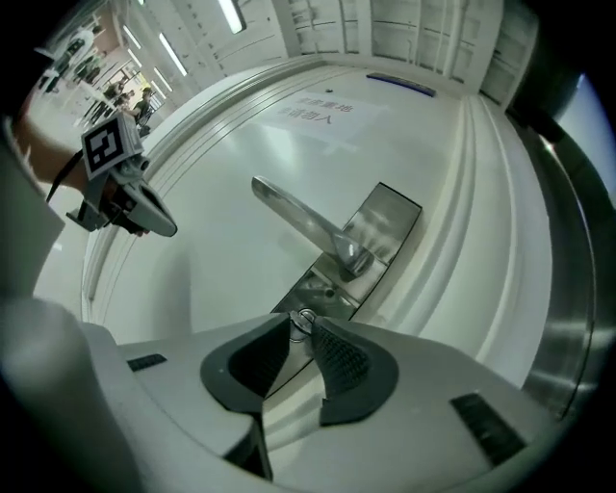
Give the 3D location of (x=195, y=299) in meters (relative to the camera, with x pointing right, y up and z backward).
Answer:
(-0.171, -0.087, -0.184)

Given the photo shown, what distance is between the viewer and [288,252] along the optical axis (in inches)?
7.23

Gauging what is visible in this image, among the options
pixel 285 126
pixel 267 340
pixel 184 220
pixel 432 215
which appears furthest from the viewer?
pixel 285 126

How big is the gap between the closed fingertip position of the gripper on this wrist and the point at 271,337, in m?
0.032

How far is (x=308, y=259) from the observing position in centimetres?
17.7

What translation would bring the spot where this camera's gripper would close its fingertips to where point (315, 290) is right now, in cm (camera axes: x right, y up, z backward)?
(1.6, 0.2, -4.8)

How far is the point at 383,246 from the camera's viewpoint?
0.157m

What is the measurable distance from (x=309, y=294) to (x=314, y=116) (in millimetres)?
383

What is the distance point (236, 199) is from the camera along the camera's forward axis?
23.2cm

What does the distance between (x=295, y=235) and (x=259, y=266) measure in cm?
6.2

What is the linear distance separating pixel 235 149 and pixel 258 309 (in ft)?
1.142

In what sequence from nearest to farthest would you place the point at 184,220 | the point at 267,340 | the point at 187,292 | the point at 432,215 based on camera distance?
1. the point at 267,340
2. the point at 432,215
3. the point at 187,292
4. the point at 184,220

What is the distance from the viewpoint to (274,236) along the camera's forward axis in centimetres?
19.5

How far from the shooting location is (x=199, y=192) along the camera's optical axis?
0.264 m

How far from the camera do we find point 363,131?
24.1cm

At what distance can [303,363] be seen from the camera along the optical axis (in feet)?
0.424

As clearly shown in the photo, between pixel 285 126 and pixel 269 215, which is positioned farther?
pixel 285 126

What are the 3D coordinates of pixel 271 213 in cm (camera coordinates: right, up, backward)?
(-5.2, 4.5, -20.9)

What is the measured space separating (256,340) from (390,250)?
157 millimetres

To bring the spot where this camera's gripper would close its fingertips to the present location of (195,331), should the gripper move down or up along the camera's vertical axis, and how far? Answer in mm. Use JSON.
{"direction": "down", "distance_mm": 80}

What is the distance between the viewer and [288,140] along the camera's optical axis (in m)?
0.265

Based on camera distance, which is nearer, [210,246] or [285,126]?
[210,246]

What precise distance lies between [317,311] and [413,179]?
23.6 cm

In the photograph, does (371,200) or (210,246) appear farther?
(210,246)

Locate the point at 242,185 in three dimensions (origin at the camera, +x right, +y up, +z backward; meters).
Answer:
(-0.118, 0.106, -0.241)

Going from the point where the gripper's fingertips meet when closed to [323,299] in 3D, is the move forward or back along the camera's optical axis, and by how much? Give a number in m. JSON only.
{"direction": "forward", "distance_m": 0.043}

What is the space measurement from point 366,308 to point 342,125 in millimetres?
341
